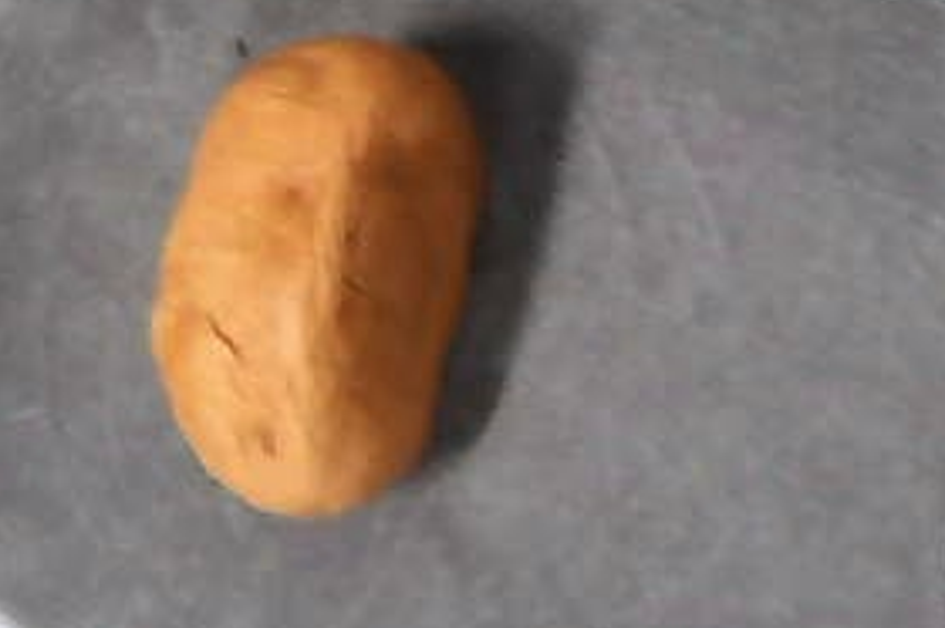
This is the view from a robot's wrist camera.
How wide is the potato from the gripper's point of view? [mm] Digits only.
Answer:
58
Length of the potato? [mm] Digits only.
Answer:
90
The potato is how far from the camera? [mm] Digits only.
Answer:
273
